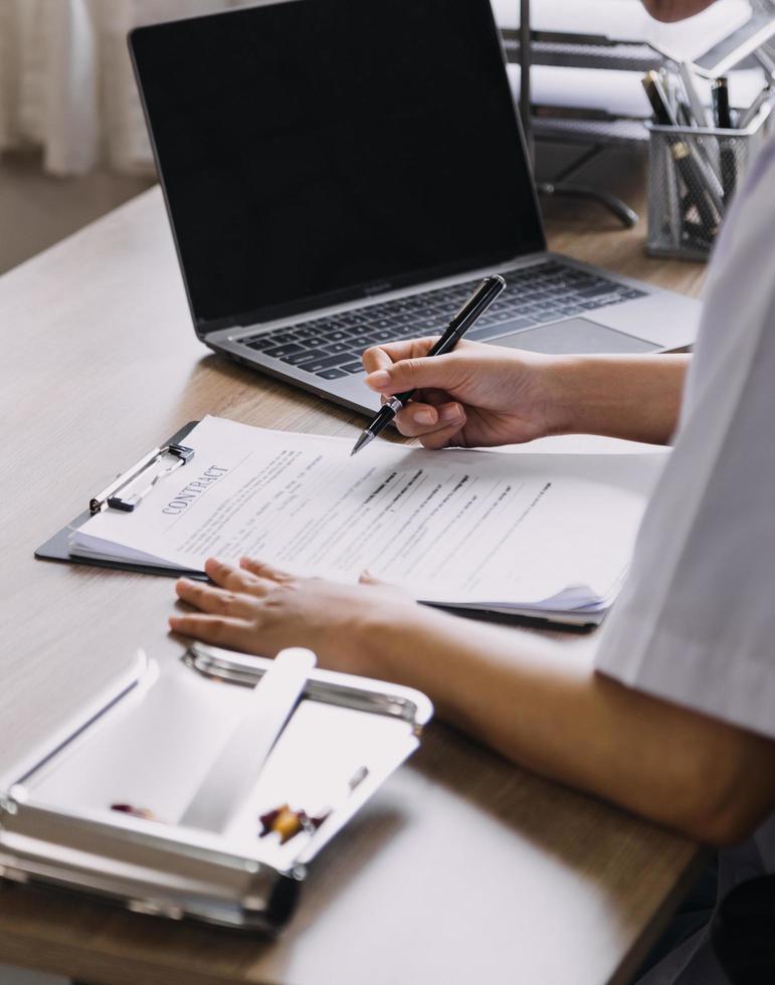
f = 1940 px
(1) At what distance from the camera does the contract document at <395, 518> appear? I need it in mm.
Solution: About 989 mm
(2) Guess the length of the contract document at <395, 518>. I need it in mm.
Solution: About 285 mm
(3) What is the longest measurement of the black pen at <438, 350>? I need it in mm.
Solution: About 133 mm
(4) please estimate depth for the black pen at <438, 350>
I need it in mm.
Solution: About 1110 mm
